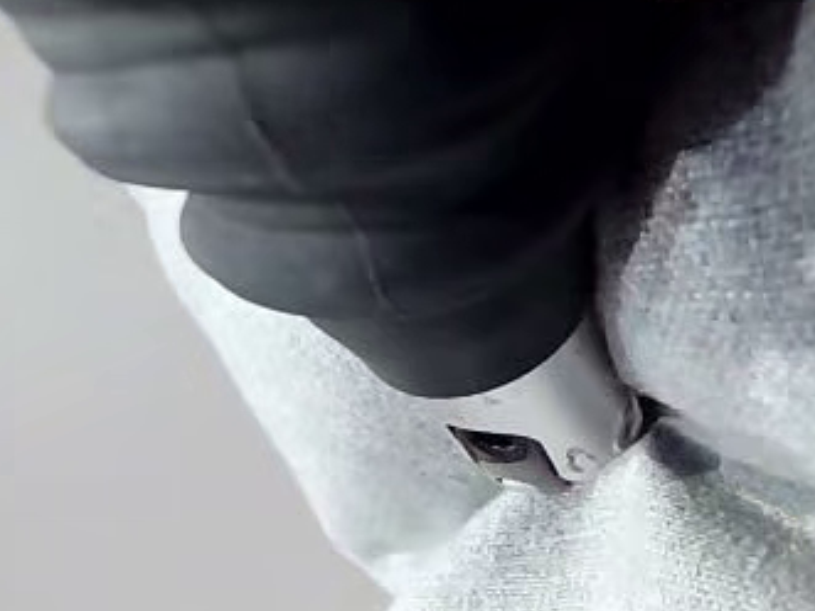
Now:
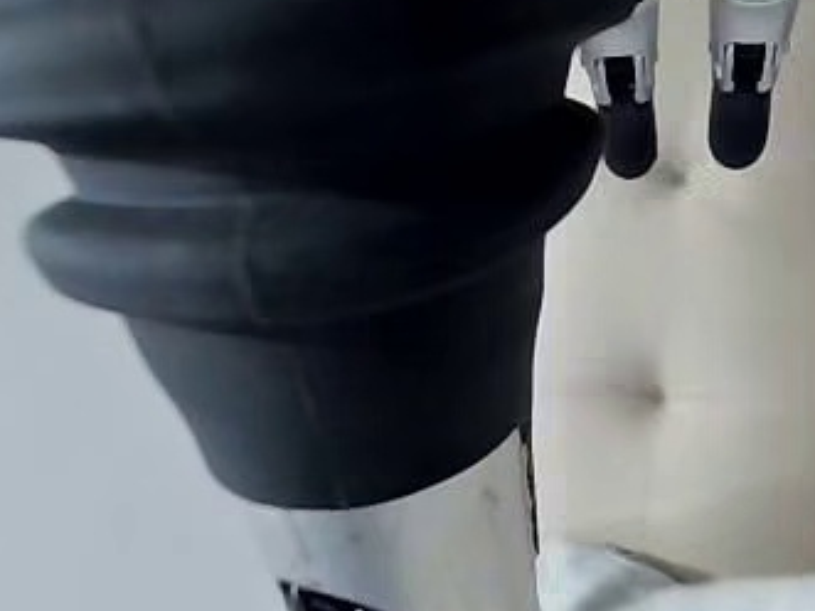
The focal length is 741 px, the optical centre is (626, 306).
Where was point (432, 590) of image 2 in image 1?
on the gripper
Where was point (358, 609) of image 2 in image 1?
on the gripper
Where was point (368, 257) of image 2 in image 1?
on the gripper
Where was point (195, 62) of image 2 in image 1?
on the gripper
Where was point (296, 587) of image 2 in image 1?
on the gripper
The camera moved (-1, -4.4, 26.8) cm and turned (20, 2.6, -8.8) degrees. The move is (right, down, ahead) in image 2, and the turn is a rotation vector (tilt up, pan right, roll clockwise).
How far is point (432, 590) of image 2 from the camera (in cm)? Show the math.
In image 1: it moves with the camera, so can't triangulate
Estimated depth ≈ 6.7 cm
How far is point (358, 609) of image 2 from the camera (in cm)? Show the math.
In image 1: it moves with the camera, so can't triangulate
Estimated depth ≈ 6.6 cm
